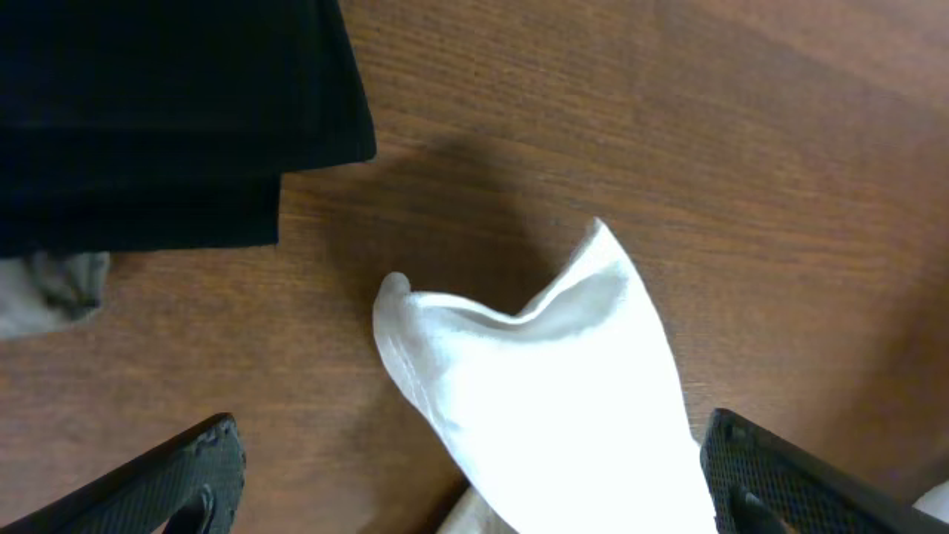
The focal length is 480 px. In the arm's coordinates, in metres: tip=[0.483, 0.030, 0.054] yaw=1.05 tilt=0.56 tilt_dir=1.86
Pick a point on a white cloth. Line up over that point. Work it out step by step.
White cloth: at (541, 387)
Where the gripper would land: (428, 397)
Error right in the image ≈ 0.033 m
Error up in the image ≈ -0.002 m
Image right, in the arm's axes = (cos(yaw), sin(yaw)) = (cos(1.05), sin(1.05)) = (0.498, 0.867)
Image up, in the arm's axes = (-sin(yaw), cos(yaw)) = (-0.867, 0.498)
Move = error right × image right + error up × image up = 0.033 × (0.498, 0.867) + (-0.002) × (-0.867, 0.498) = (0.018, 0.028) m
Goal = tip + move = (0.483, 0.030) + (0.018, 0.028) = (0.501, 0.058) m
Length of the move = √(0.018² + 0.028²) = 0.033 m
Already lined up (within 0.02 m)? 0.033 ≥ 0.02, so no
